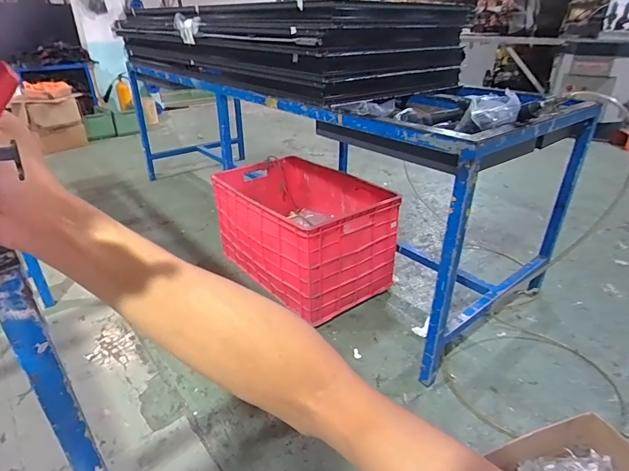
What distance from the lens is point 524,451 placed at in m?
0.91

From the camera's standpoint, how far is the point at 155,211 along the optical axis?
2297 millimetres

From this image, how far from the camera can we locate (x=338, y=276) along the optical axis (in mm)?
1428

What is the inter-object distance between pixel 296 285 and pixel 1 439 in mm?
942

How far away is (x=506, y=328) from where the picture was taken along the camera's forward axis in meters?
1.35

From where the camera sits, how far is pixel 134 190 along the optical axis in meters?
2.54

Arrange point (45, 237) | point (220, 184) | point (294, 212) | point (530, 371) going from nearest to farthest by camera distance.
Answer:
point (45, 237) < point (530, 371) < point (220, 184) < point (294, 212)

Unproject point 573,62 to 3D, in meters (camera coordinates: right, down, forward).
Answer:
(1.186, -0.792, 1.824)

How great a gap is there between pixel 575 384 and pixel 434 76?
1.06m

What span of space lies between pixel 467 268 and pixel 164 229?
150.0cm

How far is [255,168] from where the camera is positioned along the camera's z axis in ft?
6.42

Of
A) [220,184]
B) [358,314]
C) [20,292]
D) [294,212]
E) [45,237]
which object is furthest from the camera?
[294,212]

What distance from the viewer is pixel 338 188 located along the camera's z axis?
69.98 inches

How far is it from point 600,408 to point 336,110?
1.08m

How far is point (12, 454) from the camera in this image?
3.474 feet

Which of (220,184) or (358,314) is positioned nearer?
(358,314)

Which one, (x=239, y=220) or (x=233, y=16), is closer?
(x=233, y=16)

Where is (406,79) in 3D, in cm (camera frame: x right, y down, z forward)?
(32.0, -54.5, 139.1)

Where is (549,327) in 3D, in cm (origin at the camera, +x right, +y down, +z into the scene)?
(76.7, 30.0, 130.1)

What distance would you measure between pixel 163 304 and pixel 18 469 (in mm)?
1126

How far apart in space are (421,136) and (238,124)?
2061 mm

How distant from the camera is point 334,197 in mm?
1840

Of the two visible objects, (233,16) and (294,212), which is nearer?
(233,16)
